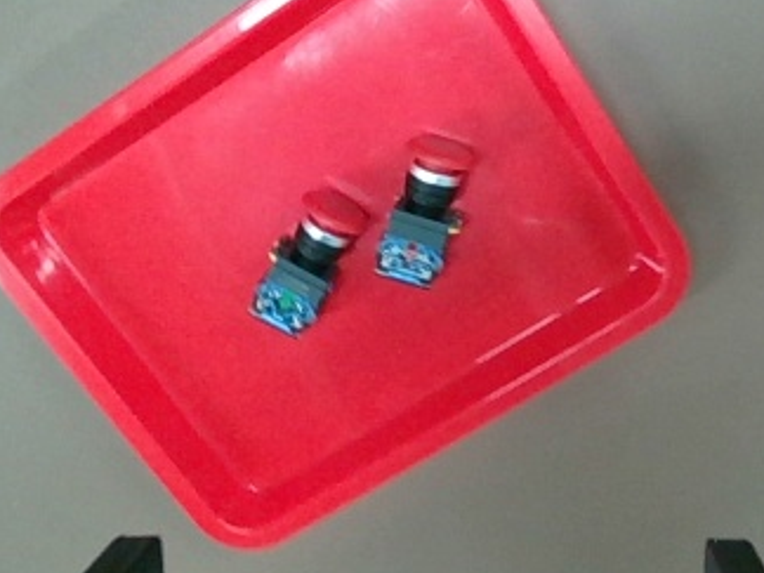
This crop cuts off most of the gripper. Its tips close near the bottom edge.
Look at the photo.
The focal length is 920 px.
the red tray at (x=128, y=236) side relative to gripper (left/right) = left
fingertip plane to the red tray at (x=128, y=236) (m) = 0.364
